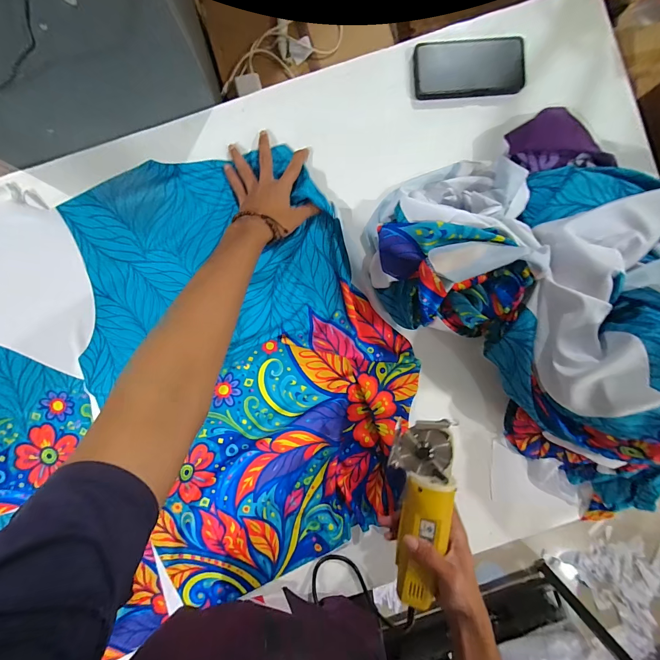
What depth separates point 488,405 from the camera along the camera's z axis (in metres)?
0.499

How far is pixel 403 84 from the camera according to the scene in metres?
0.485

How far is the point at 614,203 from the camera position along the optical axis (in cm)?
38.4

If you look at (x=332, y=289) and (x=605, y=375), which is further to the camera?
(x=332, y=289)

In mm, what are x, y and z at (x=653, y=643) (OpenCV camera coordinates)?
(1269, 1230, 1225)

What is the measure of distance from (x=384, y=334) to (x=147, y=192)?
1.412 feet

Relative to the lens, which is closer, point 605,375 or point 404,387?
point 605,375

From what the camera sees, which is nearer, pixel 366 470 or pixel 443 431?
pixel 443 431

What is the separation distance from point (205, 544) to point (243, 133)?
65.3 centimetres

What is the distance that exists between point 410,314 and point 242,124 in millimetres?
391

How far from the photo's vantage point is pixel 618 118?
491mm

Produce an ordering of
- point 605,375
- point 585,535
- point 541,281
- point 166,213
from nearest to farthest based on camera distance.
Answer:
point 605,375, point 541,281, point 166,213, point 585,535

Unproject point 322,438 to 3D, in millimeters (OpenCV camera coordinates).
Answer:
(-12, 170, 488)

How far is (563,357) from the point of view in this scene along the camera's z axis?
36.6cm

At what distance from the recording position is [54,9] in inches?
11.95

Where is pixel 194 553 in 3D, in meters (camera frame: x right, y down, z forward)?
(-0.215, 0.356, 0.497)

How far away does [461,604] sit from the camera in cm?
37.1

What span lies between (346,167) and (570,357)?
0.409 m

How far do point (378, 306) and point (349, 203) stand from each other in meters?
0.168

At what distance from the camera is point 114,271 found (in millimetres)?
486

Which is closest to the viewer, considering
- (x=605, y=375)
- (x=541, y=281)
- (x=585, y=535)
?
(x=605, y=375)

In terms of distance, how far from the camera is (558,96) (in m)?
0.492

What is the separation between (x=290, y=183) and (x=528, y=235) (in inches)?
13.15
